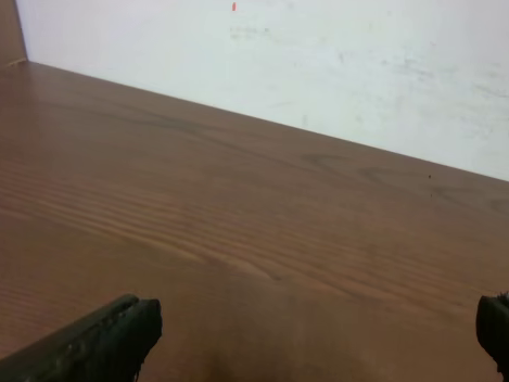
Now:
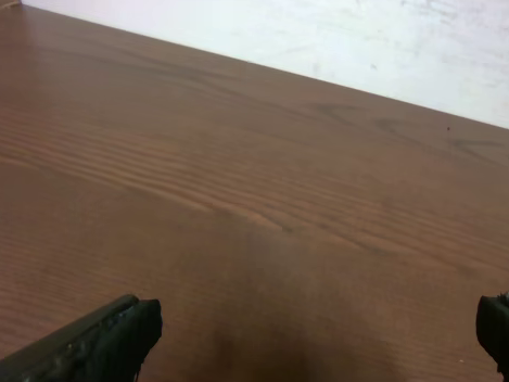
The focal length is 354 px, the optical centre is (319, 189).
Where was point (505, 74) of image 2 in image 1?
[479, 126]
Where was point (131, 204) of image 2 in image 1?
[127, 255]
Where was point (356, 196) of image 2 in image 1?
[342, 244]
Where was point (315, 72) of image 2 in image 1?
[303, 123]
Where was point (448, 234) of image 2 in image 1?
[430, 280]
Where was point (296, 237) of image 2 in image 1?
[285, 285]
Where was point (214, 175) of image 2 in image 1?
[206, 225]
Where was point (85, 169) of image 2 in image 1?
[83, 221]
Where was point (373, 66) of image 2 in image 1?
[358, 119]
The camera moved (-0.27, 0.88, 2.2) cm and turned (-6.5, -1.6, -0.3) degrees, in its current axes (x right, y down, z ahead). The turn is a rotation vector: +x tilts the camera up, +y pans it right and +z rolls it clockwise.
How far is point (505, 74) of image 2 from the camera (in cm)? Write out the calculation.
Same point in image 1: (479, 126)
Lens distortion: small
Corrected for the turn = (479, 126) rotated by (6.5, 1.6, 0.3) degrees = (496, 83)
Disparity in x = 496 − 505 = -9 px, too small to triangulate
Estimated depth ≈ 53.9 cm
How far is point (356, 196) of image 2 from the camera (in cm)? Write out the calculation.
Same point in image 1: (342, 244)
Lens distortion: small
Corrected for the turn = (342, 244) rotated by (6.5, 1.6, 0.3) degrees = (351, 204)
Disparity in y = 204 − 196 = 8 px, too small to triangulate
Estimated depth ≈ 35.8 cm
